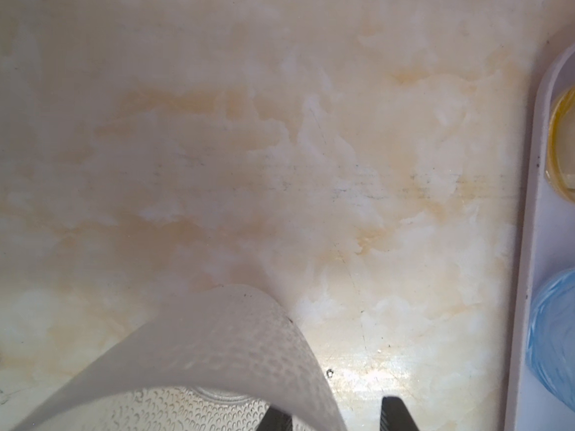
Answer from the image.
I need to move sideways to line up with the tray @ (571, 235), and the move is 127 mm to the right.
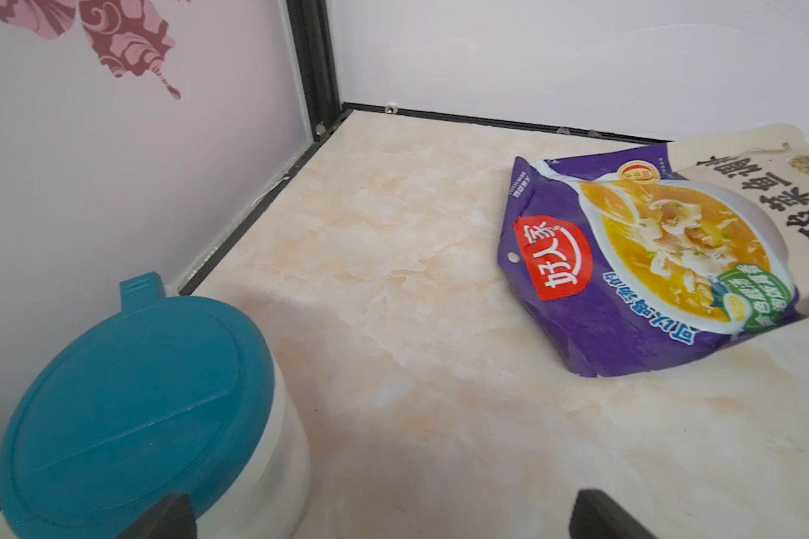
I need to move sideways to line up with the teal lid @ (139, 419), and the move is 73 mm to the left.
